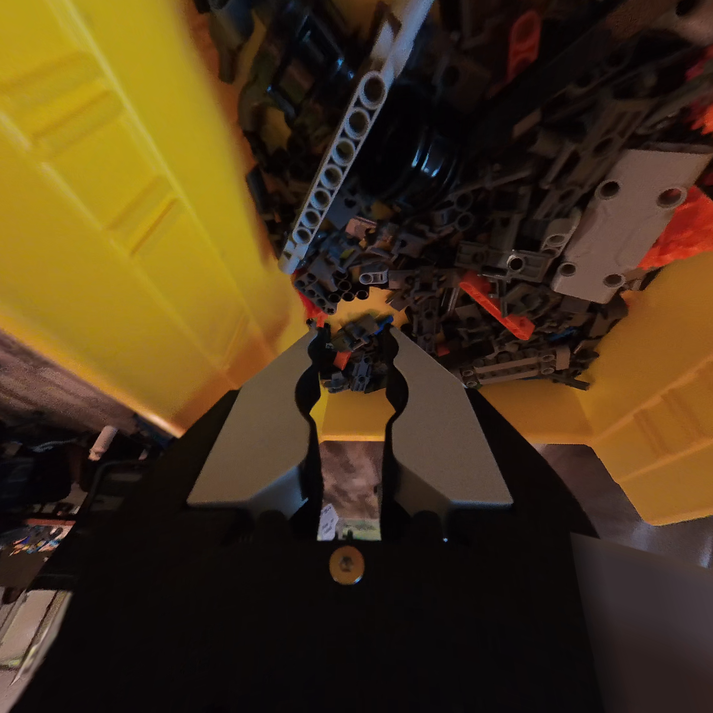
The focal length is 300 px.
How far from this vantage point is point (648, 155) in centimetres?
9.0

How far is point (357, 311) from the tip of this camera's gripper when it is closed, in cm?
3.7

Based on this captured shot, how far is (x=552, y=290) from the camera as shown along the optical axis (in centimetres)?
13.7

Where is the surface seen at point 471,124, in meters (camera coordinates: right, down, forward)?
(0.035, -0.071, 0.091)

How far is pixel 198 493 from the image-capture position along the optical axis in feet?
0.215

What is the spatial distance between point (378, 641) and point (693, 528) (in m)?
0.375

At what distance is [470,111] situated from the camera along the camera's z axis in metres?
0.094

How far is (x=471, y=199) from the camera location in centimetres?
11.4

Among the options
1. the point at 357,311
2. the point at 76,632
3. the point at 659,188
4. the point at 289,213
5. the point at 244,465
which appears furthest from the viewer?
the point at 357,311

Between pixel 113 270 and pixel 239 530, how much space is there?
6.4cm

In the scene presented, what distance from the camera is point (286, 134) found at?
0.112 metres

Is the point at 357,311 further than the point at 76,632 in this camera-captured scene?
Yes

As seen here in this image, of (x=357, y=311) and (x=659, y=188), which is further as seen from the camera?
(x=357, y=311)

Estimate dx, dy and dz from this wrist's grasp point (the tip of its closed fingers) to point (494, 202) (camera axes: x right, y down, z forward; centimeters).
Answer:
(5.5, -4.6, -3.5)

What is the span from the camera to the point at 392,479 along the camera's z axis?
7.6 centimetres

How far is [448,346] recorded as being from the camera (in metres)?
0.196

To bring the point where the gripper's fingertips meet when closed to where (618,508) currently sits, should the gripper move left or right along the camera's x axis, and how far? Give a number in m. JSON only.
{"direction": "right", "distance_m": 0.263}

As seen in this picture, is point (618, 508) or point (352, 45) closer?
point (352, 45)

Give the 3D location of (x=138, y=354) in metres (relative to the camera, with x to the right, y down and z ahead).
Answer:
(-0.055, -0.001, 0.076)

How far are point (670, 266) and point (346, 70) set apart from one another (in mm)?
165

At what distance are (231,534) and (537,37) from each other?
0.479 feet

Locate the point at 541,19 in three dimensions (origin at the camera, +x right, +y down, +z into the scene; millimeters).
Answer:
(51, -92, 82)

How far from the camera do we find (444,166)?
90 millimetres

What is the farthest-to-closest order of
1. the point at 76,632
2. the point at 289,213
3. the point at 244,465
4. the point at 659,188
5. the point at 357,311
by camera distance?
the point at 357,311 > the point at 289,213 > the point at 659,188 > the point at 244,465 > the point at 76,632

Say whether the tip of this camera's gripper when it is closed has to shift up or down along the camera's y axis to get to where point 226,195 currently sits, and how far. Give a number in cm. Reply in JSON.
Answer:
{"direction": "up", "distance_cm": 4.1}

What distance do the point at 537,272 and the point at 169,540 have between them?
145 mm

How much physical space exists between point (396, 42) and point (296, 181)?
60mm
